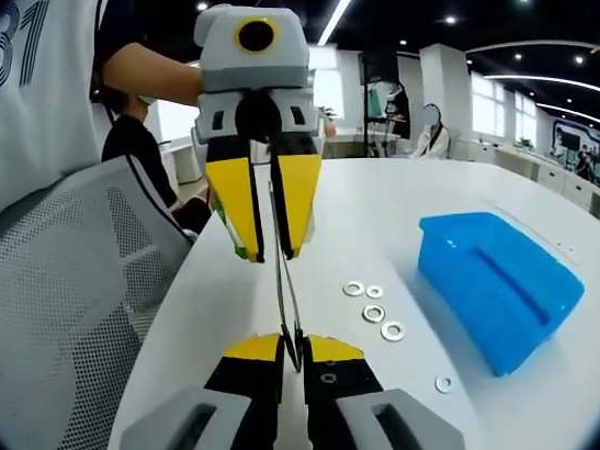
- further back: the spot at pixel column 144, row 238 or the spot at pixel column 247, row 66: the spot at pixel column 144, row 238
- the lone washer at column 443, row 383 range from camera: 106 mm
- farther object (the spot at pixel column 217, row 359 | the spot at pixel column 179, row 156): the spot at pixel column 179, row 156
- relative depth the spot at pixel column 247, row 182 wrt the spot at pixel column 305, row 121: -33 mm
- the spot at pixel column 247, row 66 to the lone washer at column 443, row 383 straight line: 250 mm
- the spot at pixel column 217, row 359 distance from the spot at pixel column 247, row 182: 131 mm
